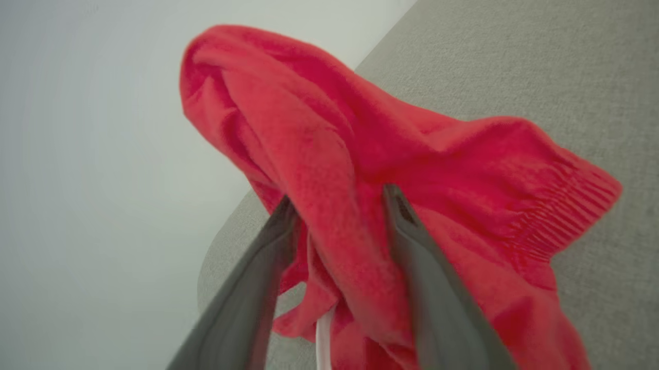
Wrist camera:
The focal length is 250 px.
Could you check which is nearer to the camera, point column 98, row 153 or point column 135, row 296?
Answer:
Point column 98, row 153
How far is point column 98, row 153 away from point column 170, row 293?
Answer:
24.1 cm
Between point column 110, row 272 and point column 142, row 265, how far is it?
Answer:
3.8 cm
Measure point column 91, row 304 to point column 135, row 296, straight line.
Answer:
5.2 cm
